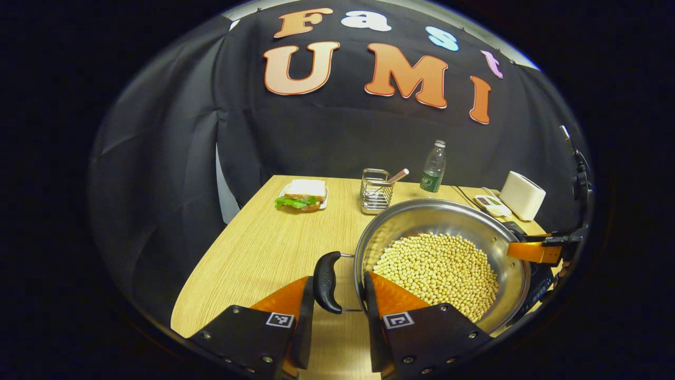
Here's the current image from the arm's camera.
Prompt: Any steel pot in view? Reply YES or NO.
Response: YES

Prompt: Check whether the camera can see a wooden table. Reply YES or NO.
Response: YES

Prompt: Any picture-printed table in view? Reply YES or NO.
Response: NO

